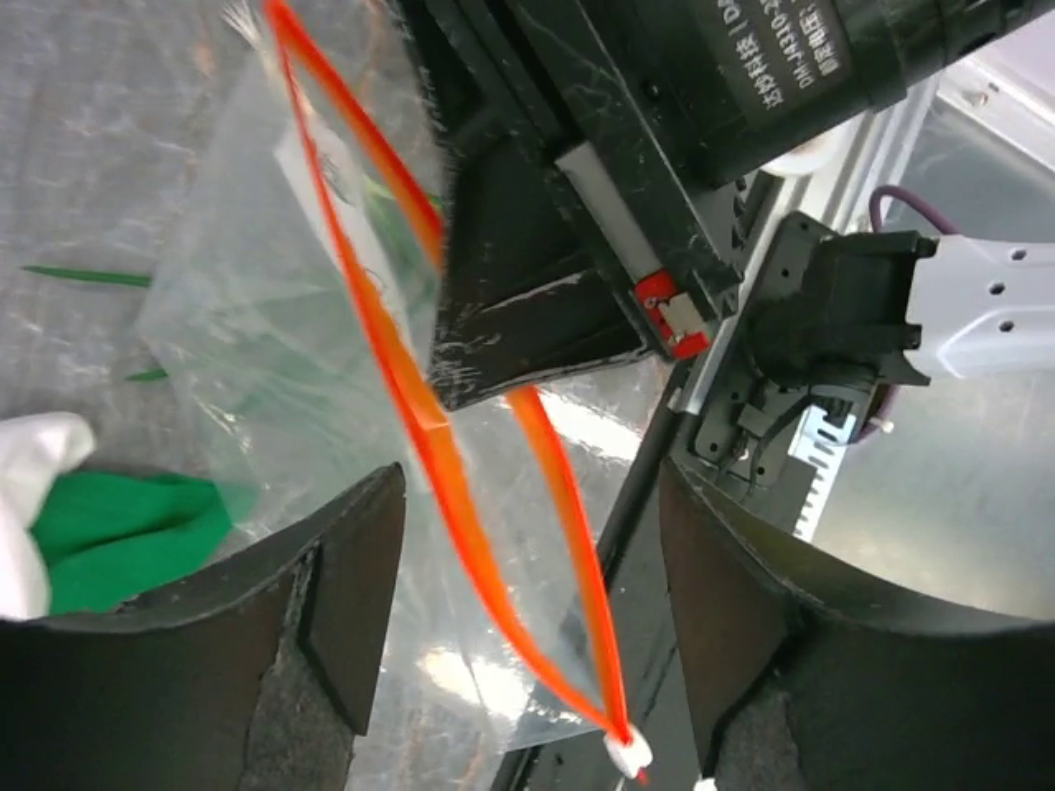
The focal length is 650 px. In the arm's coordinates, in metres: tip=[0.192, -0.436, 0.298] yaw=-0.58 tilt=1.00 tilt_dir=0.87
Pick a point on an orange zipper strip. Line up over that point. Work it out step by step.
Orange zipper strip: pixel (422, 416)
Spot straight below the gripper: (452, 473)
Gap right in the picture ≈ -0.024 m
Gap up in the picture ≈ 0.017 m
Picture right, in the arm's axes = (cos(yaw), sin(yaw)) = (cos(-0.58), sin(-0.58)) = (0.836, -0.548)
Picture up, in the arm's axes = (-sin(yaw), cos(yaw)) = (0.548, 0.836)
Move = gap right * picture right + gap up * picture up = -0.024 * (0.836, -0.548) + 0.017 * (0.548, 0.836) = (-0.011, 0.027) m
Goal = tip + move = (0.192, -0.436) + (-0.011, 0.027) = (0.181, -0.409) m
Length of the move = sqrt((-0.011)^2 + 0.027^2) = 0.029 m
Lined up before moving (within 0.02 m)? 0.029 >= 0.02, so no
